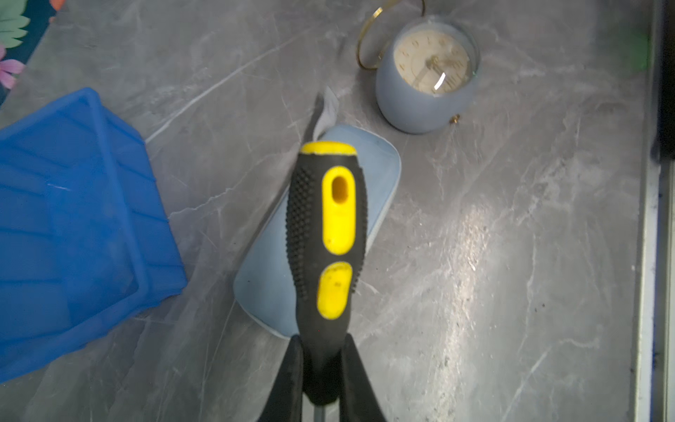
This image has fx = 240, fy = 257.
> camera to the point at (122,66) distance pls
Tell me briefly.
That's 0.305 m.
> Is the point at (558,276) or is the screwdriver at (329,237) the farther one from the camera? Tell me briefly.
The point at (558,276) is farther.
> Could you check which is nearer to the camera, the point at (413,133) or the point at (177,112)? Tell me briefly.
I'd say the point at (413,133).
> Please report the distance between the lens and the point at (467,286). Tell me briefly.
Maybe 0.203 m.
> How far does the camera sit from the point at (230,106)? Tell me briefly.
0.272 m, roughly.
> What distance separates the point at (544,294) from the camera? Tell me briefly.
About 0.195 m from the camera.
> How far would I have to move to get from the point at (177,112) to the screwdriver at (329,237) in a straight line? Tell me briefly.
I'd say 0.301 m.
